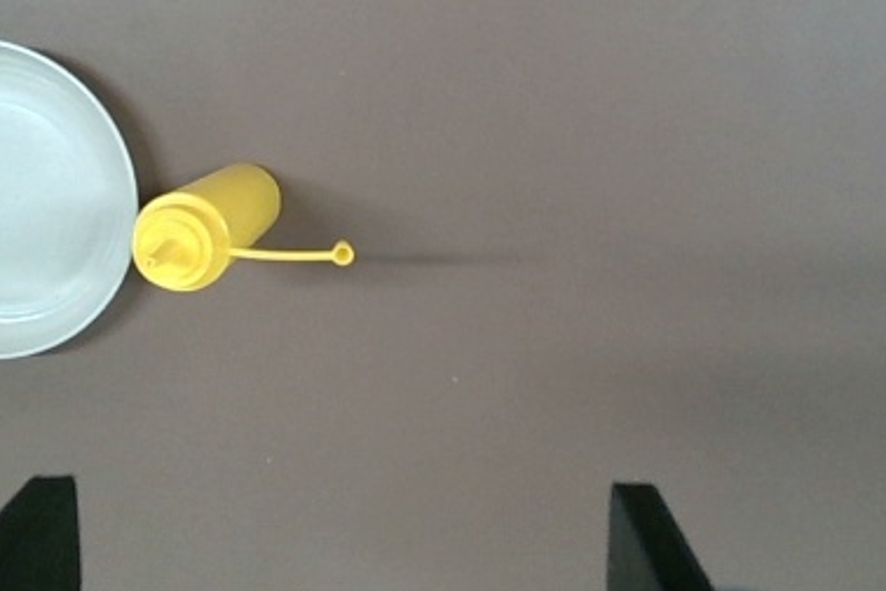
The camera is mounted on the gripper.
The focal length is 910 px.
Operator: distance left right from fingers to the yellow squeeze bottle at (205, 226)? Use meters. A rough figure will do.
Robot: 0.09 to the left
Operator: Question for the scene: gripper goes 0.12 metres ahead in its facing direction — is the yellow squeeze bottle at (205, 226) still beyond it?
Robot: yes
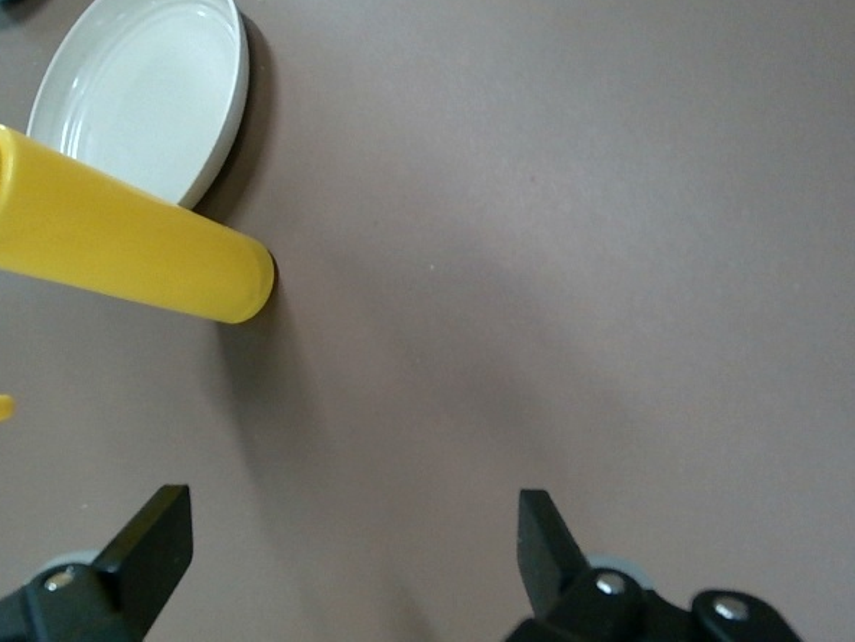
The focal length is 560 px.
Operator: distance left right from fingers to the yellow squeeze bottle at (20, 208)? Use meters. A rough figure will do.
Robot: 0.11 to the left
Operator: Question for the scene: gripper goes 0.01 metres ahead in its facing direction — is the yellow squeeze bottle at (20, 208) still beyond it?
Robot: yes
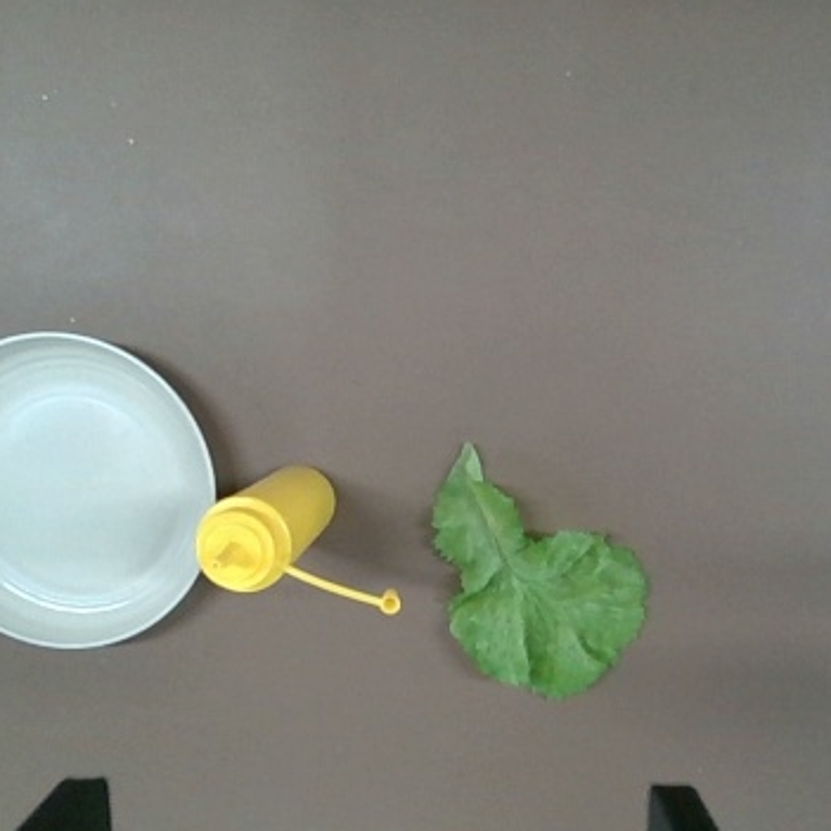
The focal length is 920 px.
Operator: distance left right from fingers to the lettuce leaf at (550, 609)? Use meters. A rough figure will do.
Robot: 0.08 to the right
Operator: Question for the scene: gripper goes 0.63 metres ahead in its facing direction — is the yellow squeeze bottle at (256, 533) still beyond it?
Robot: no
